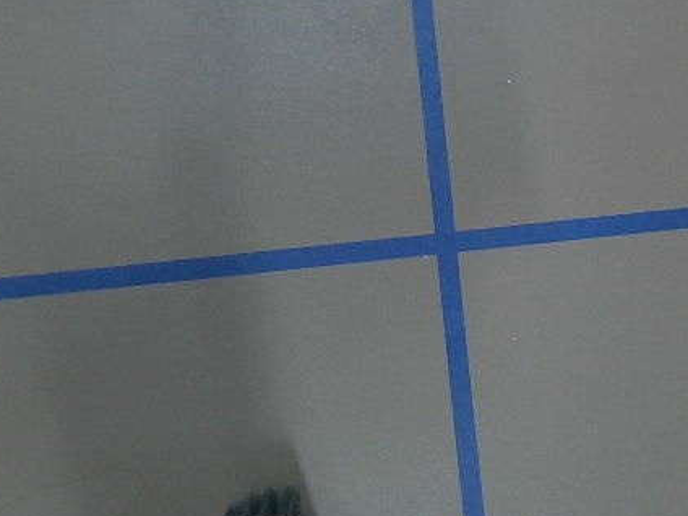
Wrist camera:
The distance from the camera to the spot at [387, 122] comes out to 13.9 inches.
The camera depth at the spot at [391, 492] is 13.6 inches.
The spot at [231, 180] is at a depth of 13.9 inches.
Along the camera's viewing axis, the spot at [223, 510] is 13.7 inches out.
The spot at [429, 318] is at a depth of 13.7 inches.
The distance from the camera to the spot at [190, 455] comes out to 13.7 inches.
